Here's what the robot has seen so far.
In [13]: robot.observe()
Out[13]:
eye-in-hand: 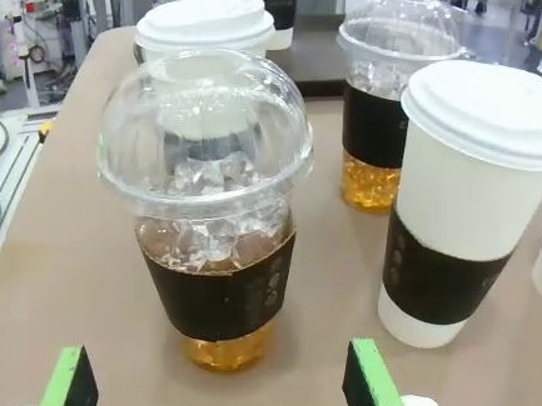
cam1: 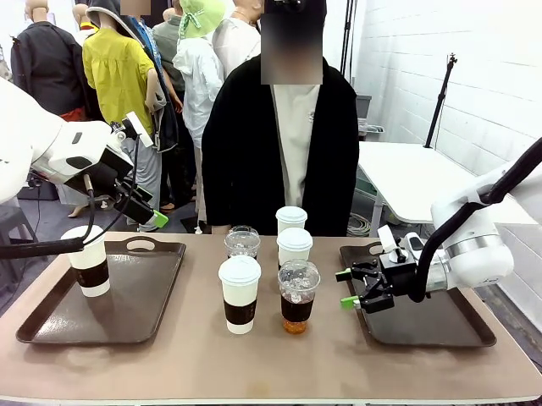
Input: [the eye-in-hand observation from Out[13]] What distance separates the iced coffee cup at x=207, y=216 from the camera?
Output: 156 millimetres
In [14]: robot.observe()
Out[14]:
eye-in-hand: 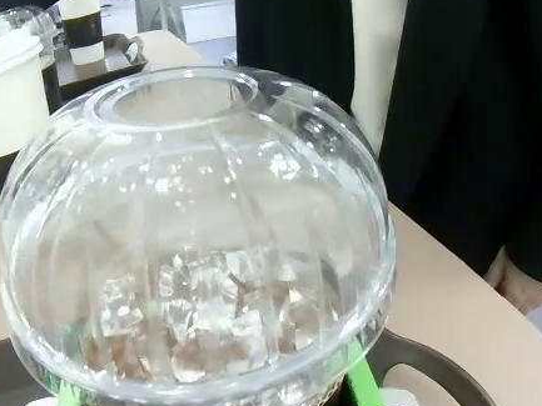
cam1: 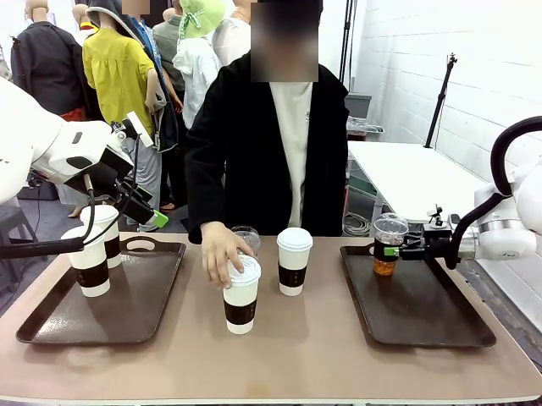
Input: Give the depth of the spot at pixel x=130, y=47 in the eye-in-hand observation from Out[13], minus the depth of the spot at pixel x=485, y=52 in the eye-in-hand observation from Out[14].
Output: 386 millimetres
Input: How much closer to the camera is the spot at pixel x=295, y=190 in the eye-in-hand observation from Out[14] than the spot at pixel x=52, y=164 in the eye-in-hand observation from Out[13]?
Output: 333 millimetres
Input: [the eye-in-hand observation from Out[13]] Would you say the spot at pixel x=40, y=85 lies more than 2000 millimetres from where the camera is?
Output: yes
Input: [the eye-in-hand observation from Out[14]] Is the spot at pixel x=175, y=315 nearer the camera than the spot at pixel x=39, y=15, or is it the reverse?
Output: the spot at pixel x=175, y=315
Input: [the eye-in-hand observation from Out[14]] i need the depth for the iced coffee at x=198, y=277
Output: 82 millimetres
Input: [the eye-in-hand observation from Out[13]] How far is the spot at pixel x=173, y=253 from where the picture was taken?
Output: 181 millimetres
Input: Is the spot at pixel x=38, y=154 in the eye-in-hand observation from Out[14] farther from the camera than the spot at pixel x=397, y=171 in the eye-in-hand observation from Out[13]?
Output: no
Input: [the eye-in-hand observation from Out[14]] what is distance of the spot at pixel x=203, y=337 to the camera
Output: 78 millimetres
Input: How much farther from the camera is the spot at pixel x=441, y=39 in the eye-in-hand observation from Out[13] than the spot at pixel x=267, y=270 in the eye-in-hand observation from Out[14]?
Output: 191 millimetres
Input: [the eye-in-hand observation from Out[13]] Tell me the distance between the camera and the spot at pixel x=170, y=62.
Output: 164 millimetres
